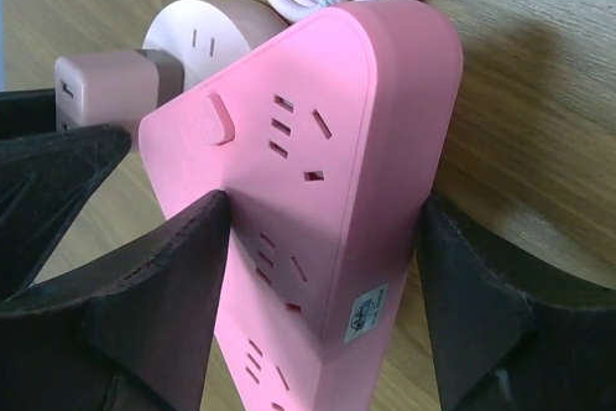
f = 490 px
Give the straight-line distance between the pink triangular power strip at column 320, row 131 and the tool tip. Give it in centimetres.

4.2cm

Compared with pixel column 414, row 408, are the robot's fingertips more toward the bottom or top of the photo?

top

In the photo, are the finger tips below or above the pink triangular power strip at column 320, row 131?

below

